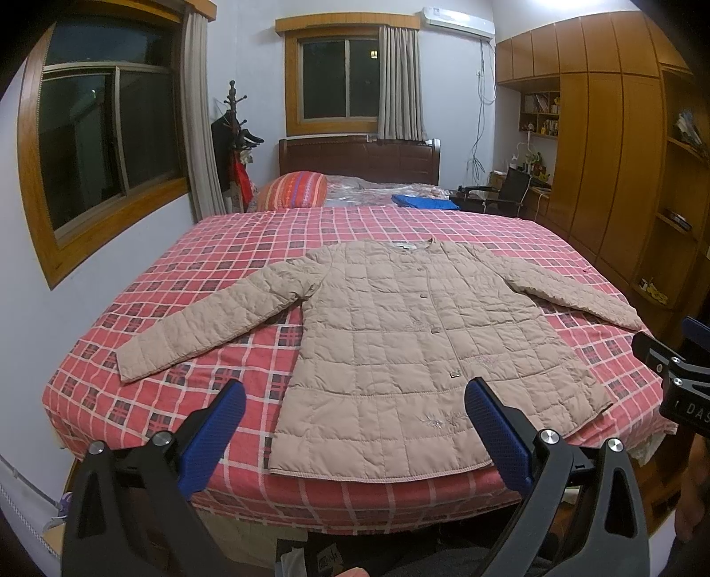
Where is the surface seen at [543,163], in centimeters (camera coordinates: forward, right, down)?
(229.9, 218.1, -157.8)

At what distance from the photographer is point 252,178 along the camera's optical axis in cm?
296.5

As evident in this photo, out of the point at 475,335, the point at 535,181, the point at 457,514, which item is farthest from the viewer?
the point at 535,181

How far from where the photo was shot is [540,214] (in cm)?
191.1

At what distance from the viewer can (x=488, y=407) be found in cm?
8.9

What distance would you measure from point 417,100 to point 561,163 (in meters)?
1.647

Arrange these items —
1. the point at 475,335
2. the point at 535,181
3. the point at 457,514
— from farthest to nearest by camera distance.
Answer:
the point at 535,181, the point at 475,335, the point at 457,514

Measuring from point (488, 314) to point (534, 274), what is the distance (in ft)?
0.825

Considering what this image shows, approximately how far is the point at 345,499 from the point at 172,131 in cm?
260.3

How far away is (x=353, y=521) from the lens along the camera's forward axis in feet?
0.831

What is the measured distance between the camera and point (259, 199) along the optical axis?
1727mm

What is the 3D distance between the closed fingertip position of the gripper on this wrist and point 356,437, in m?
0.193

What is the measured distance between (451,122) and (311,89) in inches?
65.97

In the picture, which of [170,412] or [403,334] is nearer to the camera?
[170,412]

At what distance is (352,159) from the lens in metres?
2.816

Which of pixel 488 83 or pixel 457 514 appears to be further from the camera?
pixel 488 83

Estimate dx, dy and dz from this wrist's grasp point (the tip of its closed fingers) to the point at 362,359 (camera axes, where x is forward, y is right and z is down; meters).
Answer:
(0.251, 0.012, 0.048)

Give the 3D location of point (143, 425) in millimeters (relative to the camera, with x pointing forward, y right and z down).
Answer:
(276, -303, 179)

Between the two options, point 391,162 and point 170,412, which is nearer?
point 170,412

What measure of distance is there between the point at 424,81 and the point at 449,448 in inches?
130.41

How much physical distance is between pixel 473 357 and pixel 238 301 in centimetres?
42.5

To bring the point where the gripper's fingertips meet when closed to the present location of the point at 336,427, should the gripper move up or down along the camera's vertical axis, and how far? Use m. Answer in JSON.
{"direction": "down", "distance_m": 0.112}

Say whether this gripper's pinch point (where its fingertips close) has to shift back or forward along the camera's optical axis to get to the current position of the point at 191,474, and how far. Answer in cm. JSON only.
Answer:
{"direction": "back", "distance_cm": 6.9}

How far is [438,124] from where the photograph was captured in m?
2.509

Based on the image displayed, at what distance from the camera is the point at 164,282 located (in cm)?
58.9

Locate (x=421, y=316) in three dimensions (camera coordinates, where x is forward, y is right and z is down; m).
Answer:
(0.458, 0.115, 0.027)

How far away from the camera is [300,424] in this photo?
291mm
